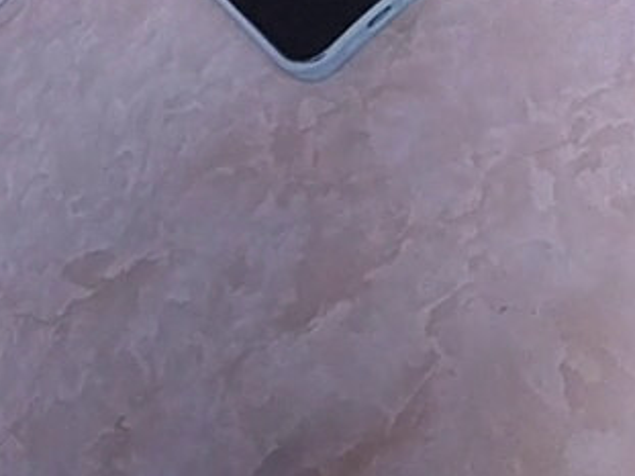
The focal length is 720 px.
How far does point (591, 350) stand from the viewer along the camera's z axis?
0.638 ft

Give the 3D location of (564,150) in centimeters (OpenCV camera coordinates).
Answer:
(7.7, -2.8, 21.7)

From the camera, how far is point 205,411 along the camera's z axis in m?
0.240

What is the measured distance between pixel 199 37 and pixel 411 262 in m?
0.142

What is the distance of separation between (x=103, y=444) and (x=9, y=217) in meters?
0.125

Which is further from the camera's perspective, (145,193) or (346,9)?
(145,193)

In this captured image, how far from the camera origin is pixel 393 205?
23.5 centimetres

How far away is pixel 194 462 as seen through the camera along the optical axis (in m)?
0.235

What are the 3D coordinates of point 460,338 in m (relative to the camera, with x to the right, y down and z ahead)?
(0.043, 0.029, 0.212)

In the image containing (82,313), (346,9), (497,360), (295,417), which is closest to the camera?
(497,360)

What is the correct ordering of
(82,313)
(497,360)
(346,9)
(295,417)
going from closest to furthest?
1. (497,360)
2. (295,417)
3. (346,9)
4. (82,313)

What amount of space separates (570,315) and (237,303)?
112mm

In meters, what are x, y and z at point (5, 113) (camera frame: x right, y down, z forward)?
(-0.159, -0.066, 0.344)

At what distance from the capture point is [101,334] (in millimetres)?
270

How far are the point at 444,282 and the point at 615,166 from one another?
0.065 meters

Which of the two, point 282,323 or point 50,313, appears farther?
point 50,313

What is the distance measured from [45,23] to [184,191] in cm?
15.5

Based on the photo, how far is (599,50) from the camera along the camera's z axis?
0.725ft

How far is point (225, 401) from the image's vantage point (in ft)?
0.781

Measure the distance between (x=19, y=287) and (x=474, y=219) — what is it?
0.197m

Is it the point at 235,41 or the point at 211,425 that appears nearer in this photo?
the point at 211,425

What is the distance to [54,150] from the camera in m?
0.317

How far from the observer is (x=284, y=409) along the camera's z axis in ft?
0.748
